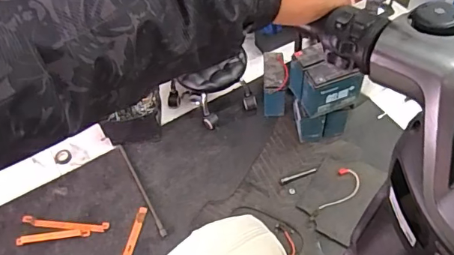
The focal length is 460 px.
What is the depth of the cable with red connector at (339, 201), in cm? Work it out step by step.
Opposite edges: (343, 167), (311, 220)
True size ≈ 19.9 cm
Size in pixels = sqrt((343 - 311)^2 + (220 - 167)^2) = 62 px
Depth = focal length * true size / size in pixels = 460 * 19.9 / 62 = 147.6 cm
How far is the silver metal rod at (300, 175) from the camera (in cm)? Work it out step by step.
Opposite edges: (279, 182), (317, 168)
True size ≈ 13.7 cm
Size in pixels = sqrt((317 - 279)^2 + (182 - 168)^2) = 40 px
Depth = focal length * true size / size in pixels = 460 * 13.7 / 40 = 157.6 cm
